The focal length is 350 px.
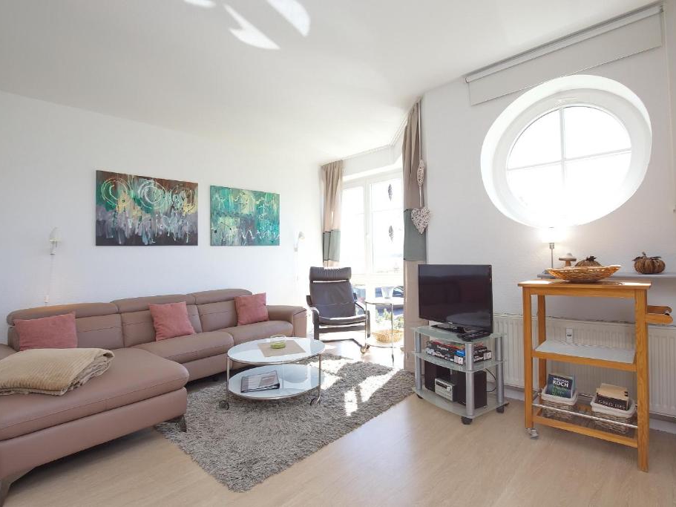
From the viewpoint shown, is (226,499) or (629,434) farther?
(629,434)

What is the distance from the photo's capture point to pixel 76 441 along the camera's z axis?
6.55 ft

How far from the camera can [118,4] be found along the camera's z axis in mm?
2200

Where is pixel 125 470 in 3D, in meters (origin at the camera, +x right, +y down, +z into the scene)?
(-1.22, 1.24, 2.03)

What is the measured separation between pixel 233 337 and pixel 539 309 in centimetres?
279

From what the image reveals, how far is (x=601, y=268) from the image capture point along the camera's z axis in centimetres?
209

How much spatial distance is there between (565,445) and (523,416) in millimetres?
398

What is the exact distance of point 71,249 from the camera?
11.7 ft

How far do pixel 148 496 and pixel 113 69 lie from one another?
122 inches

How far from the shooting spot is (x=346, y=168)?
5663 mm

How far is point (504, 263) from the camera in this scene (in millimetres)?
2987

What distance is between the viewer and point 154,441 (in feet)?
7.75

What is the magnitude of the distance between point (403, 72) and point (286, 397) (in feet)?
9.31

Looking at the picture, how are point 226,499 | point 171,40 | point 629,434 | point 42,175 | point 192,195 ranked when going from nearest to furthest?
point 226,499
point 629,434
point 171,40
point 42,175
point 192,195

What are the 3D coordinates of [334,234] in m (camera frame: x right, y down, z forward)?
(-0.06, -0.31, 5.70)

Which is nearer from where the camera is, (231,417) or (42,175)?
(231,417)

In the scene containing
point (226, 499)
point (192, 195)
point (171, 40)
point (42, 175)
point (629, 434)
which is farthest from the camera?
point (192, 195)

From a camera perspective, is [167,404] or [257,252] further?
[257,252]

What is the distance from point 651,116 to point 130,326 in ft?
15.1

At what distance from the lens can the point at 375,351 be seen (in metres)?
4.38

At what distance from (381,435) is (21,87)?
418cm

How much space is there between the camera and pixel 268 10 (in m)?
2.28

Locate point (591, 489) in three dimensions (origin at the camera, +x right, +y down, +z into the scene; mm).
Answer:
(1277, 1187, 1769)
